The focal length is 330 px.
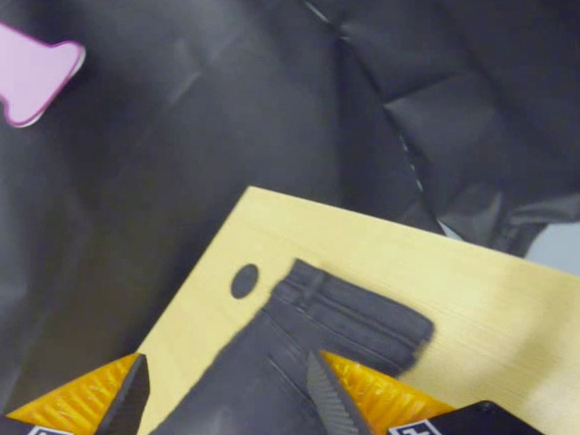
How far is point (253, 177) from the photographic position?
0.61m

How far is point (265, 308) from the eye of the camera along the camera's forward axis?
14.25 inches

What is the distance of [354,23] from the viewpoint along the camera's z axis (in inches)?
23.65

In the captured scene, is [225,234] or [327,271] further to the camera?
[225,234]

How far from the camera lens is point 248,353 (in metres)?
0.33

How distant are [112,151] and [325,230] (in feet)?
1.17

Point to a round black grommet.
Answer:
(244, 280)

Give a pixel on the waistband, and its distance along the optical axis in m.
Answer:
(358, 315), 0.274 m

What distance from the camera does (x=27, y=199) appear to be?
0.37m

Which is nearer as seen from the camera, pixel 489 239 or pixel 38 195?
pixel 38 195

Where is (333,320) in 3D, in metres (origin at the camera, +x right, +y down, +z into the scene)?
(0.044, 0.108, 0.289)

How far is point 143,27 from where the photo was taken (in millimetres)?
436

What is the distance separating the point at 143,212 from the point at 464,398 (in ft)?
1.73

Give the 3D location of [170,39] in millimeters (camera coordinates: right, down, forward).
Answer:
(-194, -369, 467)

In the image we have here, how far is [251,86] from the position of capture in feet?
1.83

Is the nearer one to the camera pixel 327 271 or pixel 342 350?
pixel 342 350

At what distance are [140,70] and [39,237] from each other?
36.0 centimetres

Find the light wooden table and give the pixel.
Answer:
(524, 328)

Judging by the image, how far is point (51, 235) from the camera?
0.40 metres

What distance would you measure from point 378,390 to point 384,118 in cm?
78.1
